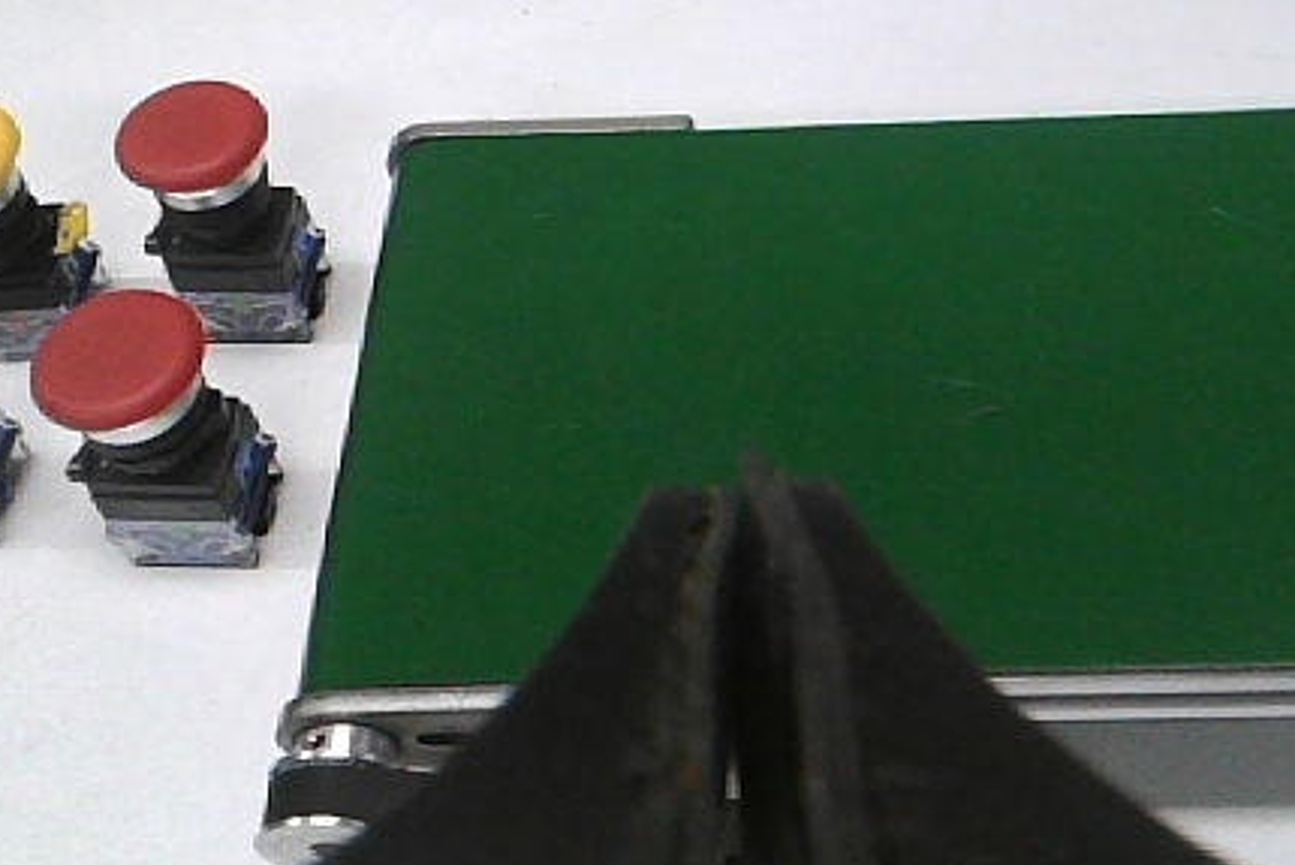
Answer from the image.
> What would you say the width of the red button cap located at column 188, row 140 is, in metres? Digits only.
0.037
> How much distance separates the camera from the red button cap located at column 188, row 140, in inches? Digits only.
14.8
